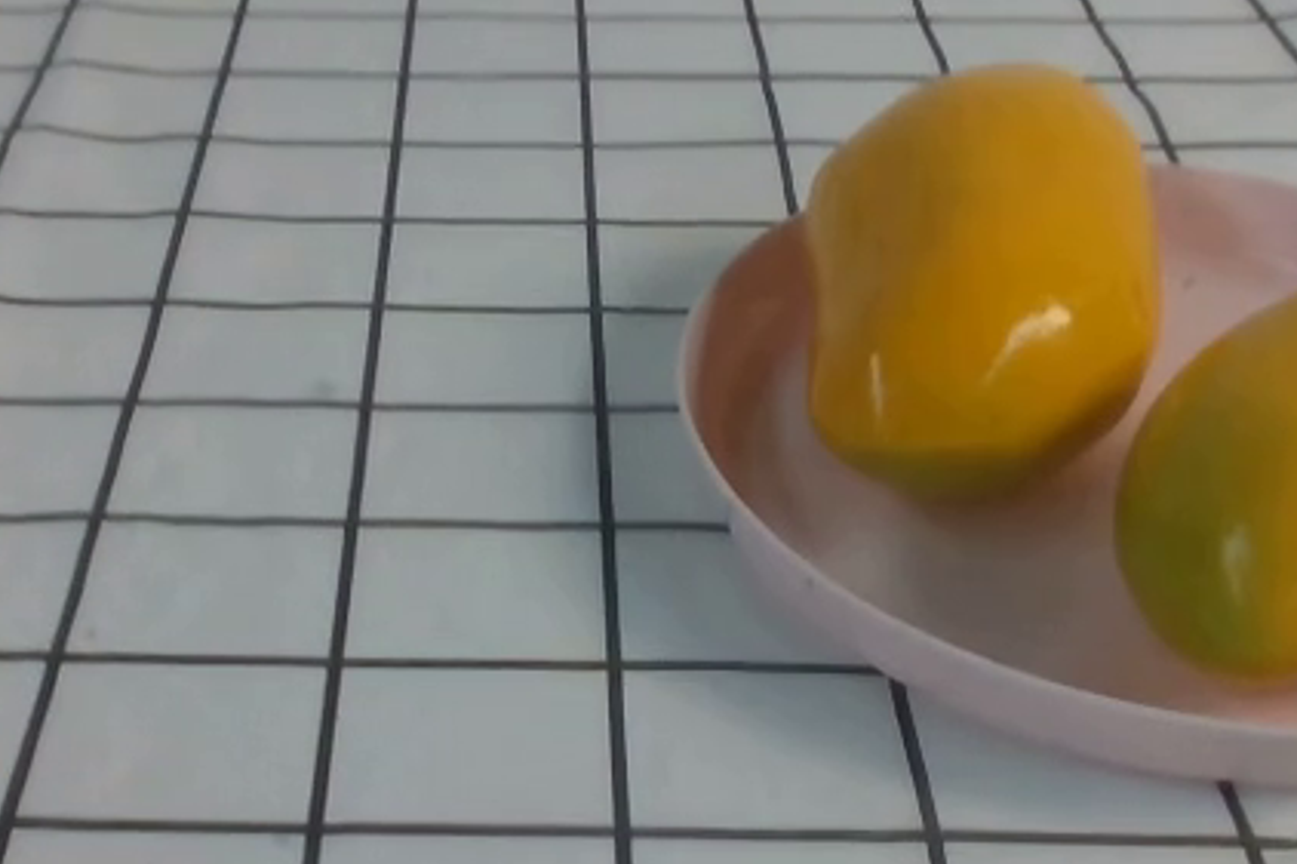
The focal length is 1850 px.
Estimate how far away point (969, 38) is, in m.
0.504
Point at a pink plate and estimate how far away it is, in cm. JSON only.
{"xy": [988, 607], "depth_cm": 31.8}
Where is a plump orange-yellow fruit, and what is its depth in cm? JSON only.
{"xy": [981, 222], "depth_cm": 31.0}
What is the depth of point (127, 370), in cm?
38.2
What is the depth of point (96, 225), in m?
0.428
